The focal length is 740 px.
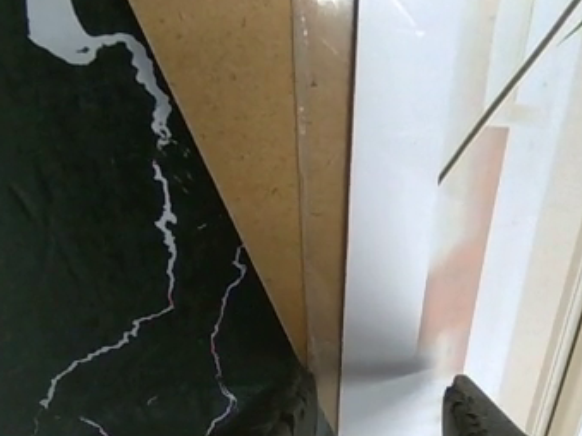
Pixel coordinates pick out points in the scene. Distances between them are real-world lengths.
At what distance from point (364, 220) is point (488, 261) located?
2.9 centimetres

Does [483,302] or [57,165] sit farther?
[483,302]

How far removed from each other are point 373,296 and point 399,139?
0.03 m

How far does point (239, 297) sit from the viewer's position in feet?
0.45

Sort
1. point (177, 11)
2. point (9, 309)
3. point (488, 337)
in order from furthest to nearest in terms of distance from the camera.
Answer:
point (488, 337) → point (9, 309) → point (177, 11)

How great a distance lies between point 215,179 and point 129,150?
13 mm

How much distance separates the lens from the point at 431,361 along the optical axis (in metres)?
0.15

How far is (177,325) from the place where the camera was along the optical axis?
0.14 m

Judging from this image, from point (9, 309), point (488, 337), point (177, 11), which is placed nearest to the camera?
point (177, 11)

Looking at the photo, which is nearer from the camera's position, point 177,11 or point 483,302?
point 177,11

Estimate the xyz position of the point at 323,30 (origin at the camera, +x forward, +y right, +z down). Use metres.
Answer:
(0.109, 0.005, -0.027)

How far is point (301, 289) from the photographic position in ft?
0.44

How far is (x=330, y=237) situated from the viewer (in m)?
0.13

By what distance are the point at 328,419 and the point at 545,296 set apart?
5.3 centimetres

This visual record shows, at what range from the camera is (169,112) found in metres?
0.12

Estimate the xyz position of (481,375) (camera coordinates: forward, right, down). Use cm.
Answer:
(16.0, 4.3, 3.5)

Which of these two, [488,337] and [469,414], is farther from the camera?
[488,337]

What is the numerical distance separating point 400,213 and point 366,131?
0.72 inches

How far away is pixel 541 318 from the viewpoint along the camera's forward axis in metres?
0.15

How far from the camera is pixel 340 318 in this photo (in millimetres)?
141

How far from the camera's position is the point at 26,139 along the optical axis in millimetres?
113

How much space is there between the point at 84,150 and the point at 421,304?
68mm

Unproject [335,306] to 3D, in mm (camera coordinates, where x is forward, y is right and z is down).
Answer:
(139, 9, 17)
